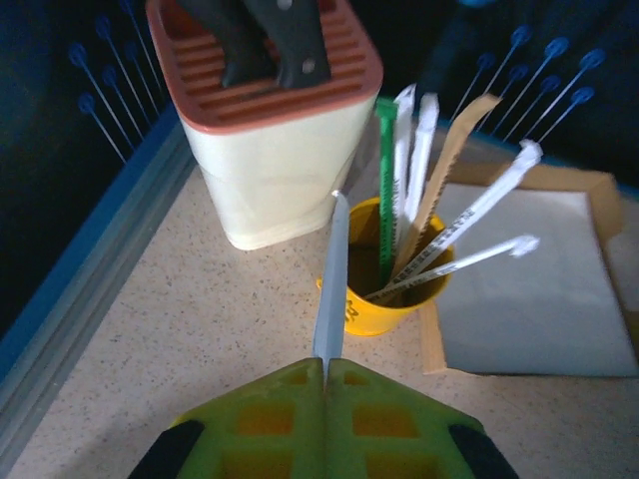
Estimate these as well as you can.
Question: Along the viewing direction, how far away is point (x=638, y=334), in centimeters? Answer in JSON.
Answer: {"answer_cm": 37.3}

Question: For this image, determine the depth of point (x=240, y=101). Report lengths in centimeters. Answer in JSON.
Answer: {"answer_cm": 22.4}

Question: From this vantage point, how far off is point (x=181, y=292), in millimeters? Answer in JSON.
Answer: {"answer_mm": 380}

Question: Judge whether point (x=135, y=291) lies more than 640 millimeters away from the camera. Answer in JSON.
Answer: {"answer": false}

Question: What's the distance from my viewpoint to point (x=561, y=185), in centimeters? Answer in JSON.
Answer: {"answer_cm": 43.2}

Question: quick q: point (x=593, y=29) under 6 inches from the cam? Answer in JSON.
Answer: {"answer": false}

